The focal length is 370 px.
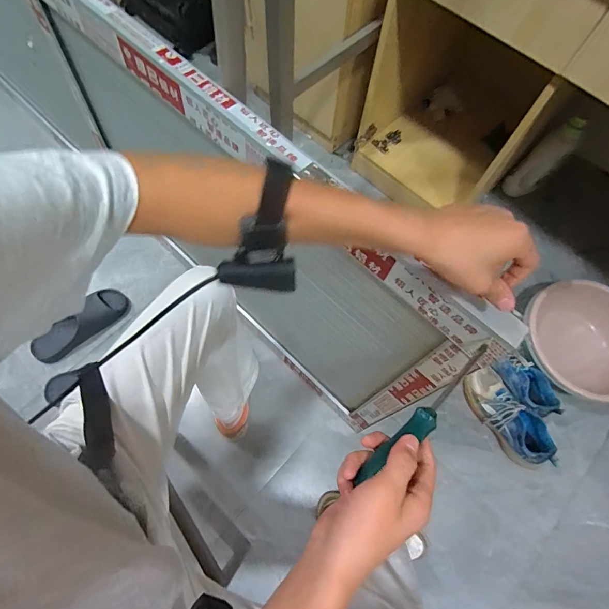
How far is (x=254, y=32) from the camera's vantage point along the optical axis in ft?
3.748

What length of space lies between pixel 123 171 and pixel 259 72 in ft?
3.935

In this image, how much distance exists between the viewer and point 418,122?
51.09 inches

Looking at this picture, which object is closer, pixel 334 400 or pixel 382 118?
pixel 334 400

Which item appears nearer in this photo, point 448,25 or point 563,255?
point 448,25

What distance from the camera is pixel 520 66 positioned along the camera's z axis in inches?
41.82

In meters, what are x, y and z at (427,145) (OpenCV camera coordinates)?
(0.387, -0.501, 1.174)

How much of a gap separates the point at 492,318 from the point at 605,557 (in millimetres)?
929

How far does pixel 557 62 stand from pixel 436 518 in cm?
101.3

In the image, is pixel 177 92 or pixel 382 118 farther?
pixel 382 118

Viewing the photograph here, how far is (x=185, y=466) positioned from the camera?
0.943m

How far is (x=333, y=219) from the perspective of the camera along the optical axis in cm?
29.2

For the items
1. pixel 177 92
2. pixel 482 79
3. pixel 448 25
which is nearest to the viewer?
pixel 177 92

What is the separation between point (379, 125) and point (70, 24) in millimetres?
834

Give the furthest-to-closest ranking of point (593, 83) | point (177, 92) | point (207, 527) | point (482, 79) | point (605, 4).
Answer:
point (482, 79)
point (207, 527)
point (593, 83)
point (605, 4)
point (177, 92)

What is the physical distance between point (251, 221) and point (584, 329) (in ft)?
3.562

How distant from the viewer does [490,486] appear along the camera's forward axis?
0.948 metres

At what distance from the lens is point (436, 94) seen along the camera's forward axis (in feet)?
3.929

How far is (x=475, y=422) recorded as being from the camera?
0.996 meters

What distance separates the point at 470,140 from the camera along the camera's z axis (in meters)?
1.283

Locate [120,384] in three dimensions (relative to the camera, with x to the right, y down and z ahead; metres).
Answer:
(-0.253, 0.109, 0.510)

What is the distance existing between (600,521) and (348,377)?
0.712 metres

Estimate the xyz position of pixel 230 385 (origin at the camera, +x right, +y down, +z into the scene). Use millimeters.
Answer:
(-158, 172, 794)
